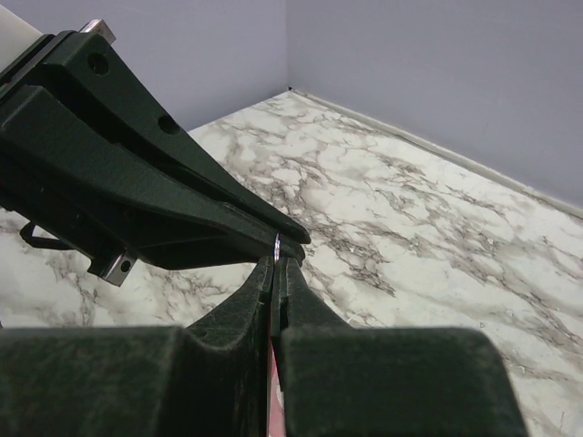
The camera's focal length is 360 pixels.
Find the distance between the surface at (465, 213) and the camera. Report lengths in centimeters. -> Approx. 56.4 cm.
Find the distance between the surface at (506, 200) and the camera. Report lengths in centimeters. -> Approx. 58.5 cm.
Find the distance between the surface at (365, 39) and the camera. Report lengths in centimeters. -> Approx. 72.3 cm.
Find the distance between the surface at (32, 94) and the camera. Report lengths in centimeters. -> Approx. 11.5 cm.
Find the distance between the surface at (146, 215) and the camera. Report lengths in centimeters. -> Approx. 17.1 cm.
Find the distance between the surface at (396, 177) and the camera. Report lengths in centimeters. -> Approx. 63.4 cm.
